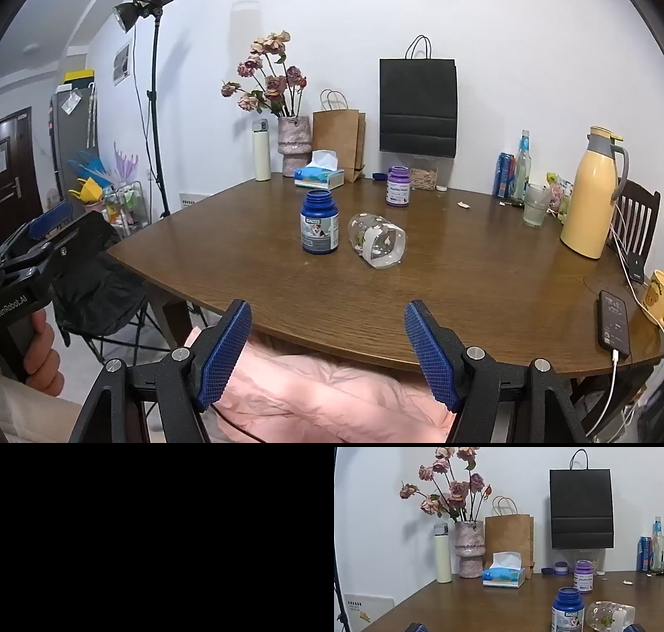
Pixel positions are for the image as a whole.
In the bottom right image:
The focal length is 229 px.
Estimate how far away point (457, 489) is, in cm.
79.0
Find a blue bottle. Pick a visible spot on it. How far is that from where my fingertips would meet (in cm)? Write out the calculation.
Where the fingertips would meet: at (524, 618), depth ≈ 13.1 cm
Blue bottle: at (567, 614), depth ≈ 41.1 cm
Ahead = object depth - fingertip depth = 41.1 - 13.1 = 28.0 cm
Right of the fingertips ≈ 8.0 cm
Down from the fingertips ≈ 7.0 cm
Distance = sqrt(ahead^2 + right^2 + down^2) = sqrt(28.0^2 + 8.0^2 + 7.0^2) = 29.9 cm
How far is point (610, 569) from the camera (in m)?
1.032
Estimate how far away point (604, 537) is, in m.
0.872
